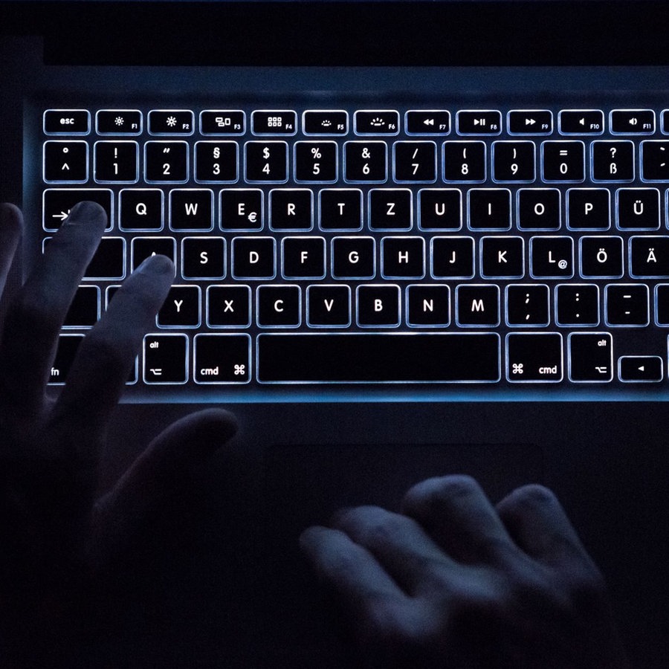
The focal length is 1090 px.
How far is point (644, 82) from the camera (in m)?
0.423
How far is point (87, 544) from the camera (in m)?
0.405
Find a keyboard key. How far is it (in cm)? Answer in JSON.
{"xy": [377, 357], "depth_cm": 41.6}
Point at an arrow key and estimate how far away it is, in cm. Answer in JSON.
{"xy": [640, 369], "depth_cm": 41.7}
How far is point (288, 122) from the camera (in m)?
0.422
